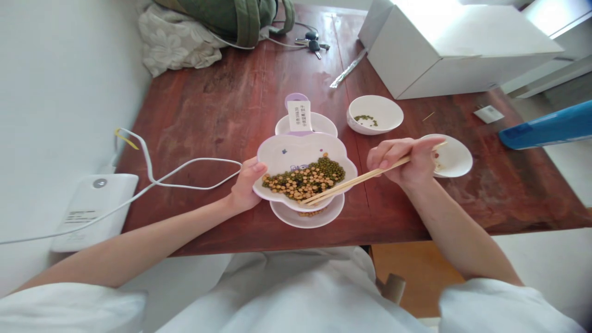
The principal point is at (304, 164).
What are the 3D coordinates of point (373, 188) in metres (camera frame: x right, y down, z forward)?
(0.146, 0.068, 0.308)

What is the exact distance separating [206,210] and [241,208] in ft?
0.171

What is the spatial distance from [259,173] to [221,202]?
10.9 cm

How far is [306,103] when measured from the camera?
0.187 m

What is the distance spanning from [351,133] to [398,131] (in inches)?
4.72

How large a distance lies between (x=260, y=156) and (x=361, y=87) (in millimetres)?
409

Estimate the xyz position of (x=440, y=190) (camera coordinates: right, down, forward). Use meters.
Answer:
(0.208, 0.053, 0.223)

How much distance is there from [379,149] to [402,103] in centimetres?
32.4

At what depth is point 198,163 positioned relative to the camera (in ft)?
0.953

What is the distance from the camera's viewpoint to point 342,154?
0.680 ft

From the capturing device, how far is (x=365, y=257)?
42.4 centimetres

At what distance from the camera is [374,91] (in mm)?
407

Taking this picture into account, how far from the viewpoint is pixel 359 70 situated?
1.400 ft

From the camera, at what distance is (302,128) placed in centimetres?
19.0

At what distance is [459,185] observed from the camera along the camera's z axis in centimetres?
33.3

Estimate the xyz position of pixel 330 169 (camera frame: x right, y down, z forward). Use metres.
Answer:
(0.042, 0.012, 0.234)

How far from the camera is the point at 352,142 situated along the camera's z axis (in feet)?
1.138

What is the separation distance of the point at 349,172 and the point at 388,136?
22.1 cm
